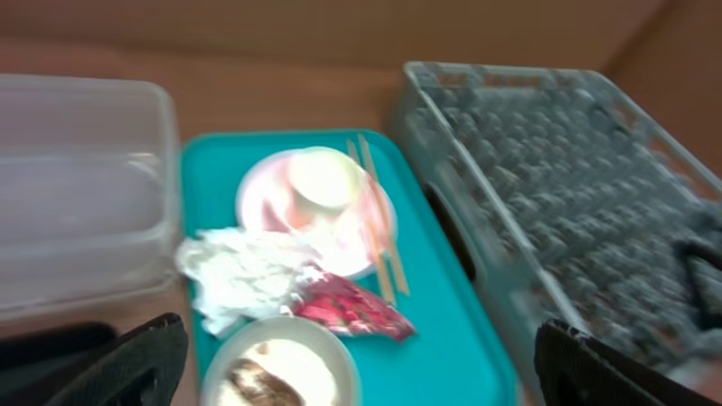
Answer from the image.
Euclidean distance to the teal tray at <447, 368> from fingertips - 33.8 cm
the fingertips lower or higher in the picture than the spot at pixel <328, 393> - higher
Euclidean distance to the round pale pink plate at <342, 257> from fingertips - 31.1 cm
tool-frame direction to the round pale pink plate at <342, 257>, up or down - down
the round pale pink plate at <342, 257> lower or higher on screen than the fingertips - higher
